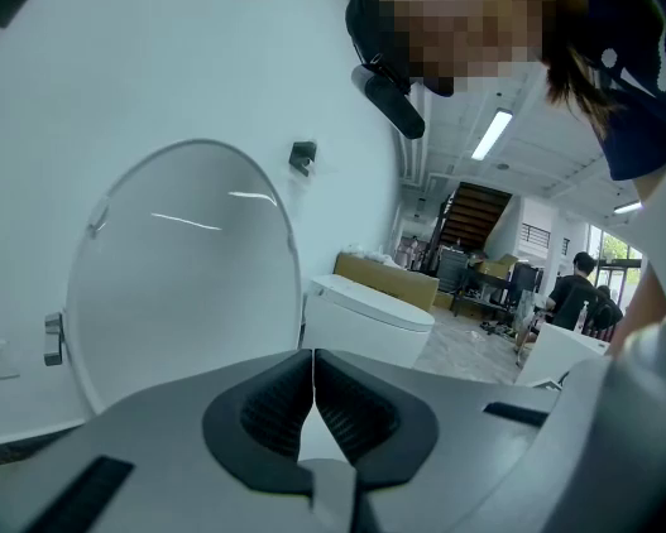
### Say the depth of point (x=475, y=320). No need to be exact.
327 cm

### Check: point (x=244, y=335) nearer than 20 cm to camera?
nope

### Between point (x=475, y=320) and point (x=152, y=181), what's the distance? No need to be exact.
448 cm

